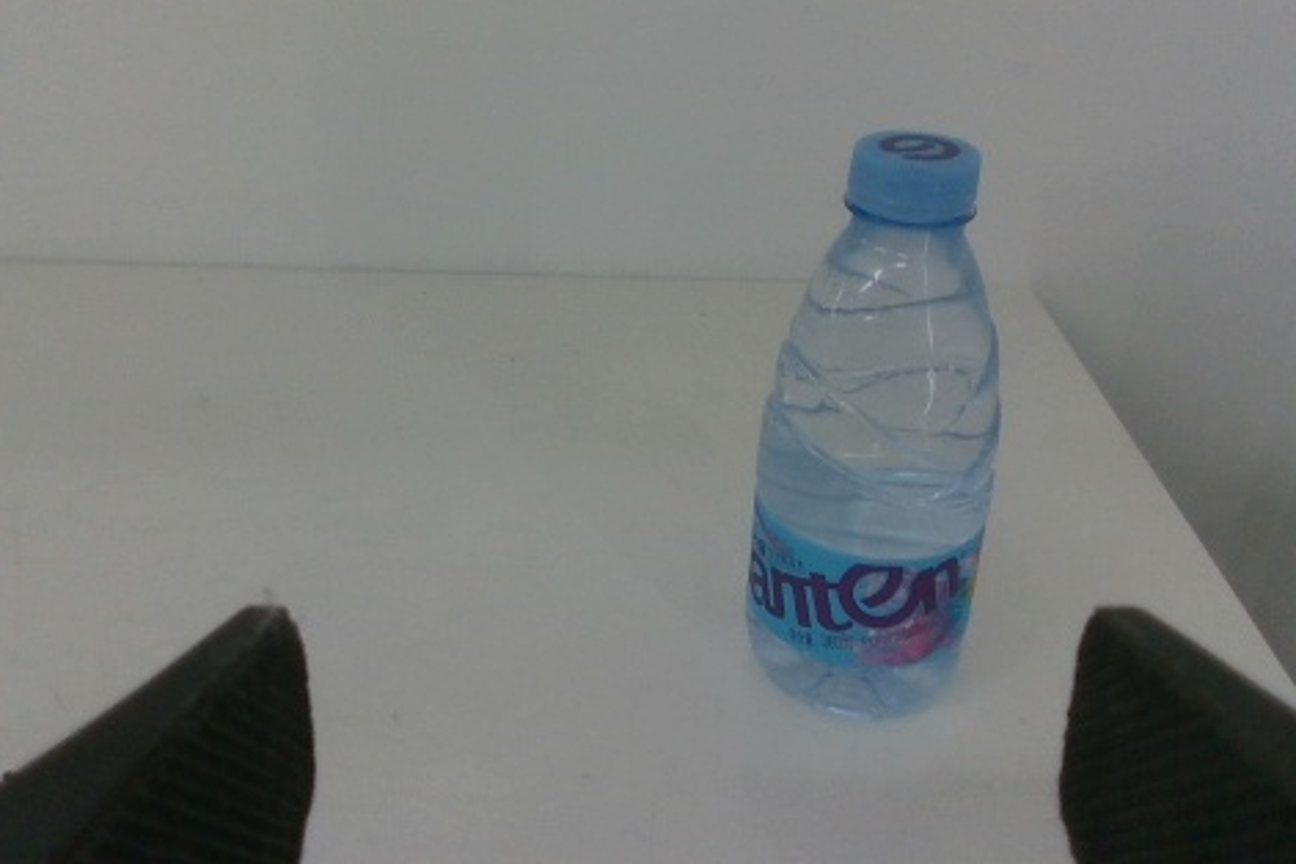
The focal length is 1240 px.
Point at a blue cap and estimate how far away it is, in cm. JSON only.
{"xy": [914, 171], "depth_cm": 30.2}
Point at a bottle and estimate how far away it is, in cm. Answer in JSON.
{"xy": [879, 427], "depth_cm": 32.7}
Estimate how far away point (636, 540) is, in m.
0.450
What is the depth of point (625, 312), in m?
0.625
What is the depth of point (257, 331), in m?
0.583
